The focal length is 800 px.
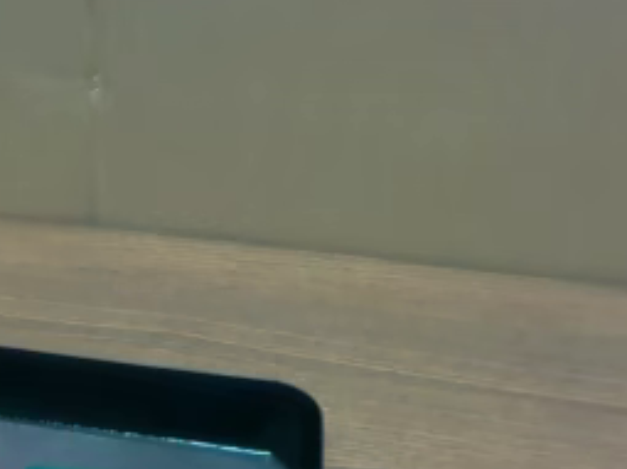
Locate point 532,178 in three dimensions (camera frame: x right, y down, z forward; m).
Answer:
(0.150, -0.040, 0.610)

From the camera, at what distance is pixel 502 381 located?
0.495 meters

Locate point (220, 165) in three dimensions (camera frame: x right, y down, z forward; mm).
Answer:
(-73, -53, 613)

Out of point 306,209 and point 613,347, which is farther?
point 306,209

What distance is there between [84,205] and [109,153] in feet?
0.168

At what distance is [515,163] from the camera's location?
23.81 inches

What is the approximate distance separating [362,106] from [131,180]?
185 millimetres

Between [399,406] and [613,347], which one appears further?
[613,347]

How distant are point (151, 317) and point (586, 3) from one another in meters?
0.344

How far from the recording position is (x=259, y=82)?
22.97 inches

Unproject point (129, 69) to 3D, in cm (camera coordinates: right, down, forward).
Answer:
(-13.7, -12.3, 58.1)

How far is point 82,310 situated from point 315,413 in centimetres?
20.9

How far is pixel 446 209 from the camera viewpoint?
623mm

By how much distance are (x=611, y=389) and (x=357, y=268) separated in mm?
190

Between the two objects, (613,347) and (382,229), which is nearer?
(613,347)

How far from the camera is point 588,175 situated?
23.94 inches

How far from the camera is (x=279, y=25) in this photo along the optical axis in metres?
0.566

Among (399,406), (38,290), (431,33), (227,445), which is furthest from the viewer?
(431,33)

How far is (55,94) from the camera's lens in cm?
59.1

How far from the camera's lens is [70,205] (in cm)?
63.0

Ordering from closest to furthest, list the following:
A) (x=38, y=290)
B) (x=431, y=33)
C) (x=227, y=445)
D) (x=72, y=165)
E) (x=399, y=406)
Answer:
(x=227, y=445)
(x=399, y=406)
(x=38, y=290)
(x=431, y=33)
(x=72, y=165)

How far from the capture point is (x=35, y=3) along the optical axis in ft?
1.836

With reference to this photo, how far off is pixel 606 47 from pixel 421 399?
269 millimetres
